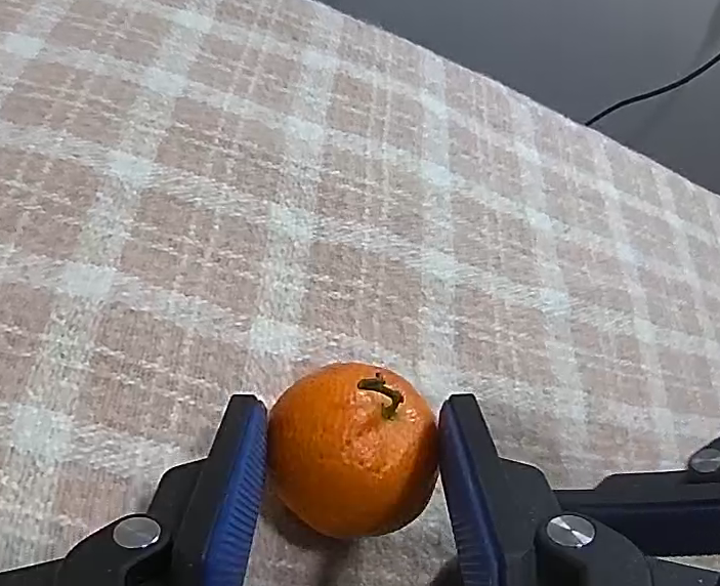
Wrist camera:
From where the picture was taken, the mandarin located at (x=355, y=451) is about 11.3 centimeters away.
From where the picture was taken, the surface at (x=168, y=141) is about 17.2 centimeters away.
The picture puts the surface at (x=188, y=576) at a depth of 7.5 centimeters.
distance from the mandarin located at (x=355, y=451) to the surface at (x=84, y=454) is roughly 5.6 centimeters
